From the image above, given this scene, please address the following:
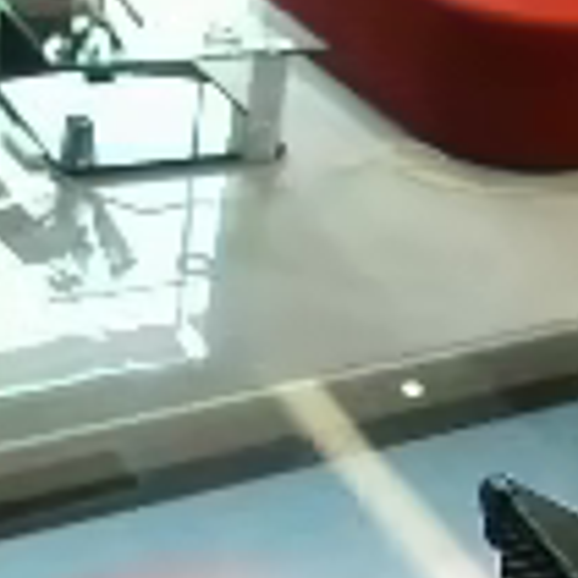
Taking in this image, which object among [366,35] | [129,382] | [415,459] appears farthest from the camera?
[366,35]

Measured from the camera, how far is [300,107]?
10.117 ft

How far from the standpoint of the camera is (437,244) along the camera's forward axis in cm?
259.5

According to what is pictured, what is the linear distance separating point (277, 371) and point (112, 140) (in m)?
0.83

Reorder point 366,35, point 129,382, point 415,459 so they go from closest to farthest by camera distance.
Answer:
1. point 415,459
2. point 129,382
3. point 366,35

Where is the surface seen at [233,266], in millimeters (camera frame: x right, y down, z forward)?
(-102, -41, 2437)

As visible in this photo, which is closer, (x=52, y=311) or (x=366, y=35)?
(x=52, y=311)

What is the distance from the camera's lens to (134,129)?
9.263 ft

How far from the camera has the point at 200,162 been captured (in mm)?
2776

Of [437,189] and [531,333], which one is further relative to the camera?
[437,189]

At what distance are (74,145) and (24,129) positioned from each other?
146mm

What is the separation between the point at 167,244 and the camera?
2.47 metres

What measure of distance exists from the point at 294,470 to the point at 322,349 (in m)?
1.20

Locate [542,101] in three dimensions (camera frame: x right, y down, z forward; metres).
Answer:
(0.533, -0.396, 2.850)

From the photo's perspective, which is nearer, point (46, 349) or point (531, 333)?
point (531, 333)

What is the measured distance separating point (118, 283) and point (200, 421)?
1287 millimetres

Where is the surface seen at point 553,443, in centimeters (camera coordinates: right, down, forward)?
(21.8, 12.8, 111.5)

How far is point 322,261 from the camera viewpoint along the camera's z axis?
2490mm

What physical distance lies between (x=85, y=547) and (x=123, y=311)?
1.34 metres

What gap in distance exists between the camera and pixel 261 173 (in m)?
2.77

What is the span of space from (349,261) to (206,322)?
0.36 m

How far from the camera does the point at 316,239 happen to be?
8.410 ft

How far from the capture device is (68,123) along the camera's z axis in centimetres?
277.0
